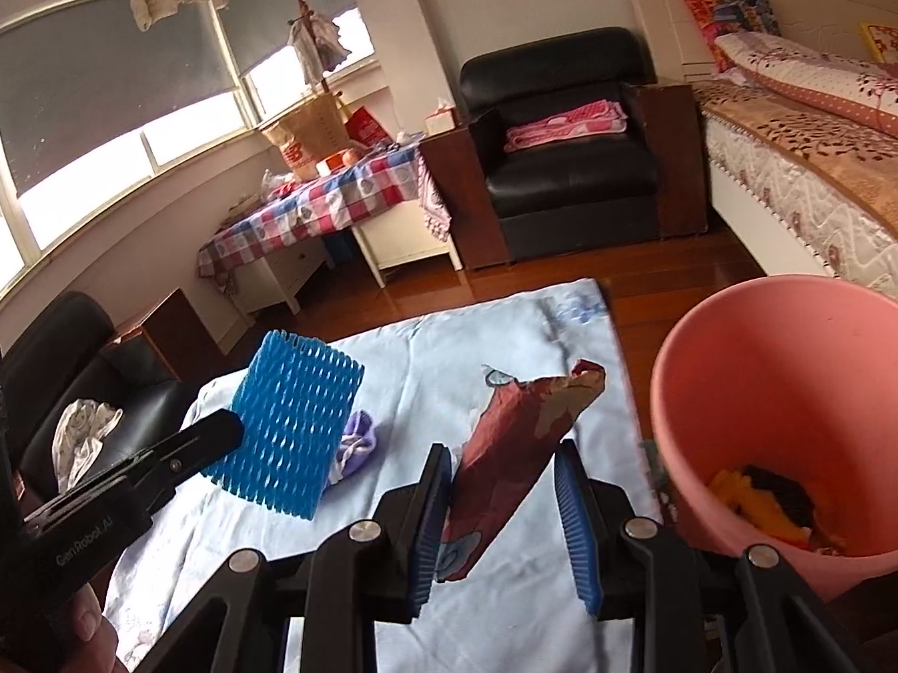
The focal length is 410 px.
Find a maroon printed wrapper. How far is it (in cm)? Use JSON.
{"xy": [524, 423], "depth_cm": 11.2}
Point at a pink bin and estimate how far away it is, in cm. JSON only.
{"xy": [809, 378], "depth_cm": 27.6}
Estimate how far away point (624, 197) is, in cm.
123.3
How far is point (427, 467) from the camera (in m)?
0.106
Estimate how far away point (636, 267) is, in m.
1.258
